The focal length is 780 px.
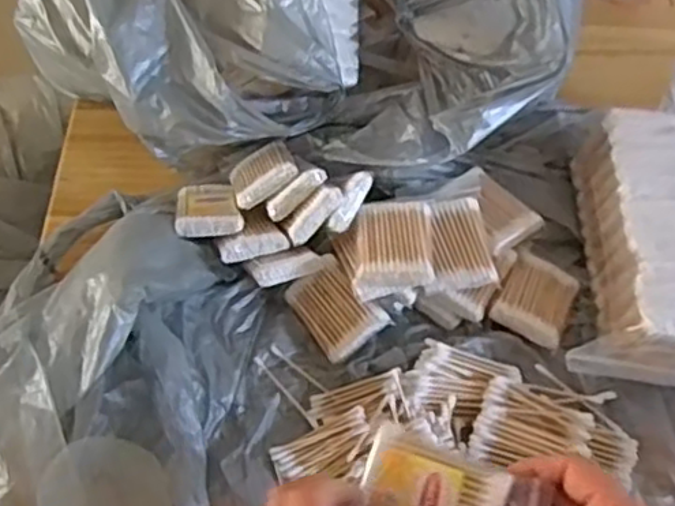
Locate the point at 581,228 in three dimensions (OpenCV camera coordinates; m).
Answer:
(0.204, -0.023, 0.728)

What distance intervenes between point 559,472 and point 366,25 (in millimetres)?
464

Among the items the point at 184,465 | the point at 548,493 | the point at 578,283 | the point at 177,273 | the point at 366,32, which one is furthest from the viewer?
the point at 366,32

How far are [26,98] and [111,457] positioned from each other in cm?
83.7

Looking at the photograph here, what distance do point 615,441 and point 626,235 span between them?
0.502 feet

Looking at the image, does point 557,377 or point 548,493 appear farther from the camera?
point 557,377

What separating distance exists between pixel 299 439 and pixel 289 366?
0.064 m

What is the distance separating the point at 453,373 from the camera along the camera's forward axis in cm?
61.7

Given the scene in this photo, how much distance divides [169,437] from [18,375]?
0.378 feet

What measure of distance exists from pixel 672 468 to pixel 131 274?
413 millimetres

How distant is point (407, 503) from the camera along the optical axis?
1.497ft

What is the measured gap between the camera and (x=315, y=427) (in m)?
0.600

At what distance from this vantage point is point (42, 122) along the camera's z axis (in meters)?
1.165

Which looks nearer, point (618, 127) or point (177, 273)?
point (177, 273)

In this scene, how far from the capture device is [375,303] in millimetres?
638

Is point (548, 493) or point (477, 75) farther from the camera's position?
point (477, 75)

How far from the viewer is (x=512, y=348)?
65.7 centimetres

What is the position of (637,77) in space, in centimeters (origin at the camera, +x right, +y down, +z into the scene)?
(30.6, -18.7, 88.7)

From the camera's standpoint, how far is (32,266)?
0.633 m

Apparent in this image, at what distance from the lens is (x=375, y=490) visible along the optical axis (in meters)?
0.462

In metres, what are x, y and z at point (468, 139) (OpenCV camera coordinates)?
(0.100, -0.091, 0.651)

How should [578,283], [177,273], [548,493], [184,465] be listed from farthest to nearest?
[578,283] → [177,273] → [184,465] → [548,493]

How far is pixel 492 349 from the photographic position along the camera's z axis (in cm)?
64.6
